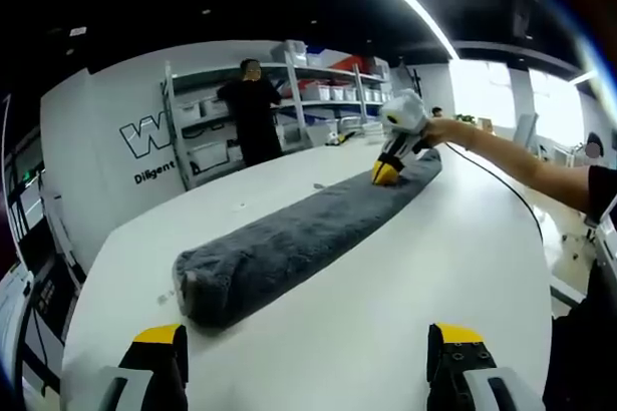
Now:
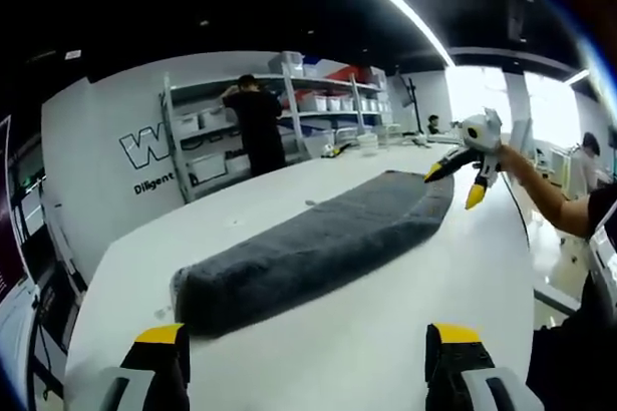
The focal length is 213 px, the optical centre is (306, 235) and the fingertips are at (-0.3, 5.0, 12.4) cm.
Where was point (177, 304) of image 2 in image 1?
[180, 289]
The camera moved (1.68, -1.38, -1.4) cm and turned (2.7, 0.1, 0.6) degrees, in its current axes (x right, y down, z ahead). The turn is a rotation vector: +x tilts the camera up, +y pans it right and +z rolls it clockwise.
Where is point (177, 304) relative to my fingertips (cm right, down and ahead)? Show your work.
Same point in image 1: (180, 289)
Lens distortion: too large to triangulate
Estimated depth ≈ 18.6 cm
Right of the camera ≈ -13.6 cm
Down from the camera ≈ 7.3 cm
Offset = (right, down, depth) − fingertips = (-13.6, 7.3, 18.6) − (-0.3, 5.0, 12.4) = (-13.3, 2.3, 6.2) cm
Between the fingers? no
